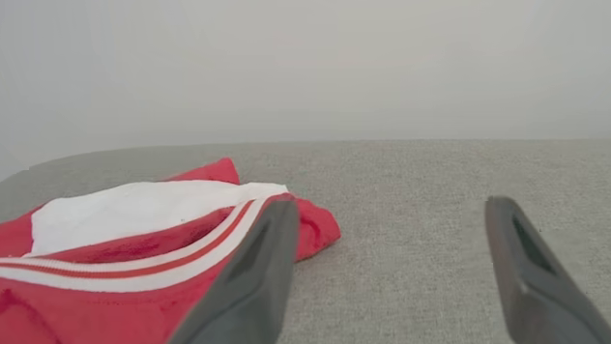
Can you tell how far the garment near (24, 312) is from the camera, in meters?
It's about 0.207 m away.
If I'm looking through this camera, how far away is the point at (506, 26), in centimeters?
About 51.6 cm from the camera.
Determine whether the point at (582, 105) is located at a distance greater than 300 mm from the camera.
yes
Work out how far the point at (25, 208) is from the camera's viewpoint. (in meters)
Roughly 0.433 m.
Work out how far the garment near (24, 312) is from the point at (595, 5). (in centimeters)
roughly 57.5 cm
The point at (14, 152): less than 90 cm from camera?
yes
